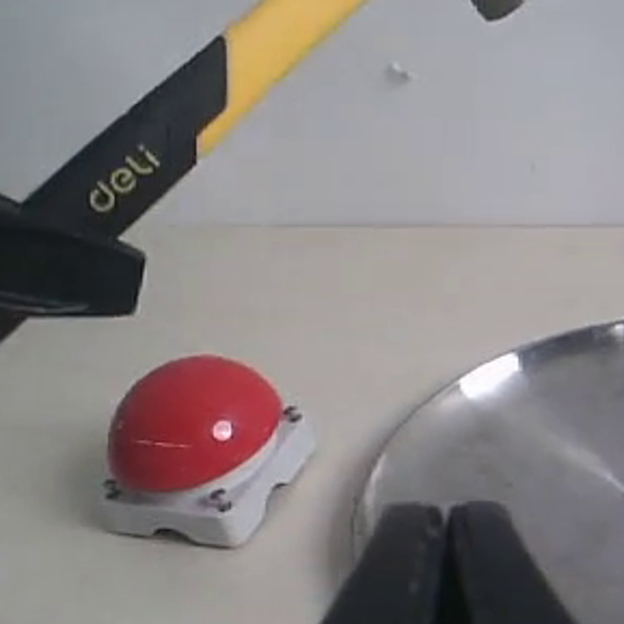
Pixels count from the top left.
<question>Before I do anything, I need to know how wide the red dome is. No need to be exact.</question>
<answer>Around 90 millimetres.</answer>
<question>depth from camera for the handle near <128, 167>
No need to be exact.</question>
<answer>Around 338 millimetres.</answer>
<question>What's the depth of the red dome in this frame? No need to be exact.</question>
<answer>Around 537 millimetres.</answer>
